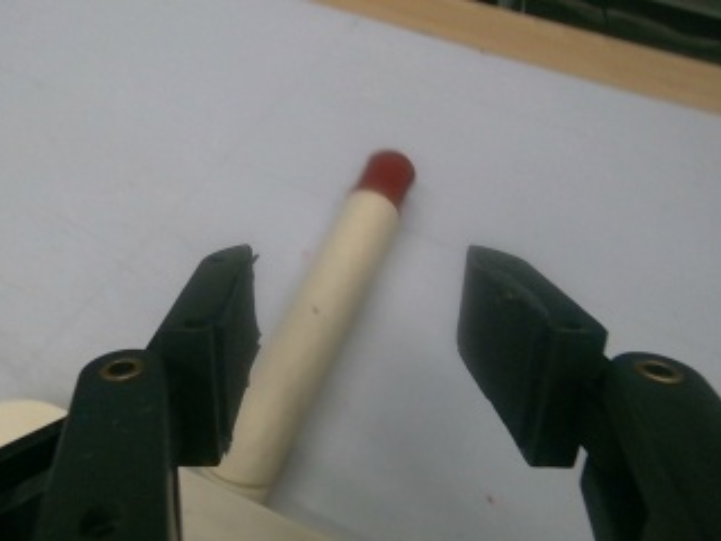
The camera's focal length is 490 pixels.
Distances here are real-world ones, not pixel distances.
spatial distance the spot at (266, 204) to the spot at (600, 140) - 16.9 centimeters
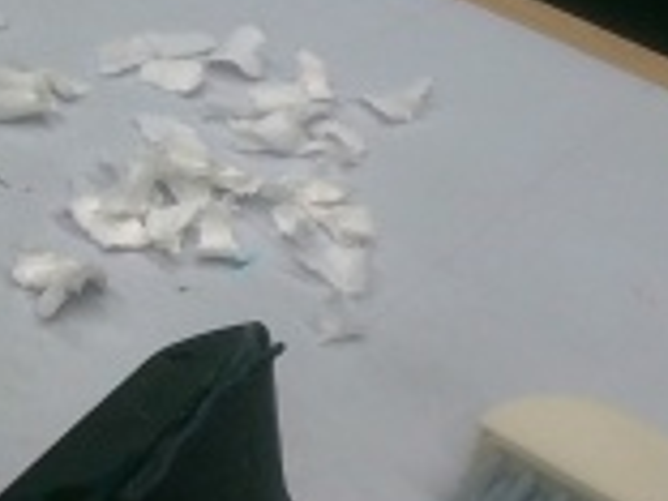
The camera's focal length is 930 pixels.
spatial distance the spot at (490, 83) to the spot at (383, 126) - 7.7 centimeters
